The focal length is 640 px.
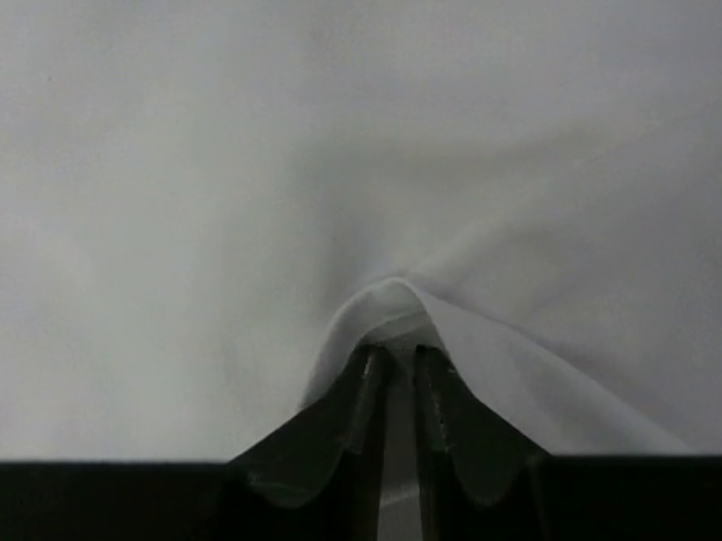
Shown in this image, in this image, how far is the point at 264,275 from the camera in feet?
0.484

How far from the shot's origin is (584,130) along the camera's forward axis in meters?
0.137

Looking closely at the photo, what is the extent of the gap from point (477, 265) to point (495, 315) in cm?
1.2

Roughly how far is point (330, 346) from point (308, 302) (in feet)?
0.037

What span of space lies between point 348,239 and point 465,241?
0.026m

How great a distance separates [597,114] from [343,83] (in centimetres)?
5.6

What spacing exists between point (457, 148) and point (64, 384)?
0.106 m

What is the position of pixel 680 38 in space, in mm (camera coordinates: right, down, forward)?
(70, -51, 135)

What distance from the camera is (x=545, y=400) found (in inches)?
5.64

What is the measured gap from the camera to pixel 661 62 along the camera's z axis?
5.33 inches

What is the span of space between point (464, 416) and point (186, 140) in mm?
88

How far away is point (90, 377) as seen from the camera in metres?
0.153

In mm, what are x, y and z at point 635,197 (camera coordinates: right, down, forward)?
(60, -16, 138)

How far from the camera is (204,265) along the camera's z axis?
14.8cm

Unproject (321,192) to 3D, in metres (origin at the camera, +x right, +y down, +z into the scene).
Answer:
(-0.009, -0.017, 0.144)

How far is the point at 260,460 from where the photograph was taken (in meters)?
0.084

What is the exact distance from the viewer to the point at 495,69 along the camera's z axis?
137mm

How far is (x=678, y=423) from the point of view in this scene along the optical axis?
0.145 metres
